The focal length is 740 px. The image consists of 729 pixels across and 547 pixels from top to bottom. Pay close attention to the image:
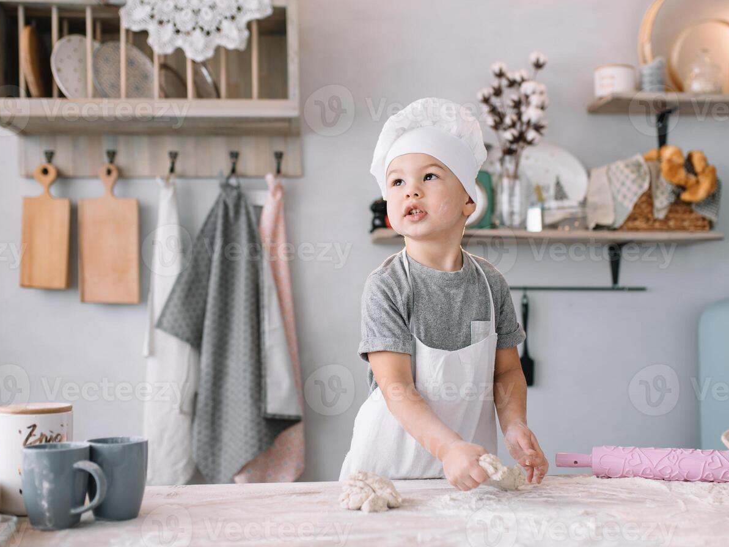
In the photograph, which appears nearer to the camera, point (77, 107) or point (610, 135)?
point (77, 107)

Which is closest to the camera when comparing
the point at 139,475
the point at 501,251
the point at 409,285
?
the point at 139,475

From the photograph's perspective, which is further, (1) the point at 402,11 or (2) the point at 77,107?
(1) the point at 402,11

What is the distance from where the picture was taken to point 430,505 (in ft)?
2.63

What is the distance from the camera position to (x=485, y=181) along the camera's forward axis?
2.04 meters

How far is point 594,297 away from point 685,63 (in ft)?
2.49

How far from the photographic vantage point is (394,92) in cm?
216

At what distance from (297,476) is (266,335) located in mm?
404

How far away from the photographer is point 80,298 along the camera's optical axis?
2.06 m

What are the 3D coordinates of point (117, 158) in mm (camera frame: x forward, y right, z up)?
(2075, -695, 323)

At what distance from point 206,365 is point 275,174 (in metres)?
0.57

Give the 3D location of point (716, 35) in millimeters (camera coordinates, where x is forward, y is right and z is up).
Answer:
(2241, 1078, 730)

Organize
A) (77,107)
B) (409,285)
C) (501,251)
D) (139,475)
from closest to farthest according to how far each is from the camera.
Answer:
(139,475) < (409,285) < (77,107) < (501,251)

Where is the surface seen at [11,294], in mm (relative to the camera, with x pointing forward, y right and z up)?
(2062, -985, -58)

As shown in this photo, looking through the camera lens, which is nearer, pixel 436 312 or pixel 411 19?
pixel 436 312

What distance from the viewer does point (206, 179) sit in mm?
2104

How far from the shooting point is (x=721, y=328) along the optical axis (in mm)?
2076

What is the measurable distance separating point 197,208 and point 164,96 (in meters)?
0.33

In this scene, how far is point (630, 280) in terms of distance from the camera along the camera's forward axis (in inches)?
87.4

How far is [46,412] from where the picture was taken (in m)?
0.78

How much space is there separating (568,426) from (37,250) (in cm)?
160

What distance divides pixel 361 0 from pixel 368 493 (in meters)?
1.72

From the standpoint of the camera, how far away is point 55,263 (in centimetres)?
202
